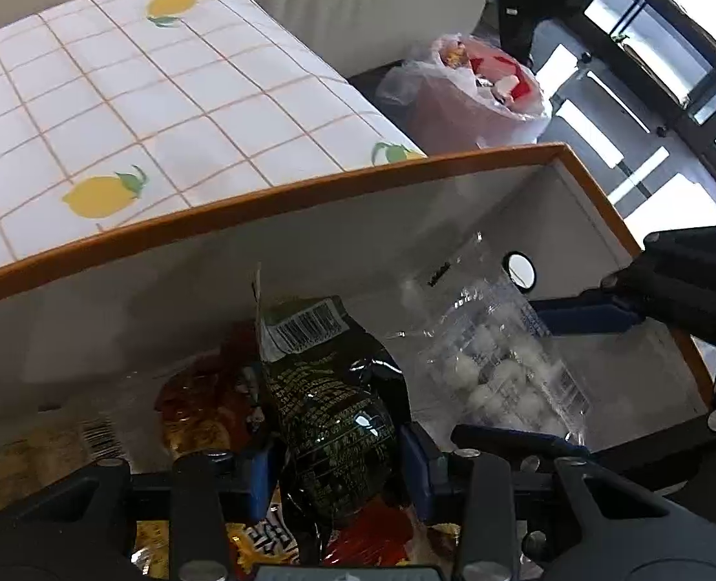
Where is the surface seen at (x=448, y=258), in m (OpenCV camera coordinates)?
(0.050, -0.018, 0.264)

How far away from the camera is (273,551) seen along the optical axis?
0.155m

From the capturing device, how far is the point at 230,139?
0.911ft

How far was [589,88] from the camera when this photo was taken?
1.707 metres

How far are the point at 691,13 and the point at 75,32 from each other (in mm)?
1782

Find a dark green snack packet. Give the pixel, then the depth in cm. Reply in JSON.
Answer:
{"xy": [331, 404], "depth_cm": 13.2}

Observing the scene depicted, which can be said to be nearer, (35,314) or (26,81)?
(35,314)

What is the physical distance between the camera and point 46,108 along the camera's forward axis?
24.7 cm

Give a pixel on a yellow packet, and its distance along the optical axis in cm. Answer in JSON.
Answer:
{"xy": [20, 461], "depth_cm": 13.5}

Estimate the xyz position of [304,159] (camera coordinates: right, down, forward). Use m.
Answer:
(-0.032, -0.081, 0.288)

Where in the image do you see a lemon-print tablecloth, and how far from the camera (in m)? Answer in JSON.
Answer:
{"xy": [84, 101], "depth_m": 0.258}

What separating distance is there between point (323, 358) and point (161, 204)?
0.488 ft

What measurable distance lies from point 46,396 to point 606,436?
0.257 metres

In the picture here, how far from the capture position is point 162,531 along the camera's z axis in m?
0.145

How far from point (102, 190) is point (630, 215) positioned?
1893 millimetres

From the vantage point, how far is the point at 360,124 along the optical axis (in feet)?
1.057

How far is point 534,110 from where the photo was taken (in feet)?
2.447

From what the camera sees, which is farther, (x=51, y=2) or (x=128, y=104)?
(x=51, y=2)

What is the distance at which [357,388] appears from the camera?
0.140 metres

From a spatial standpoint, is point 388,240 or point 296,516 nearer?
point 296,516
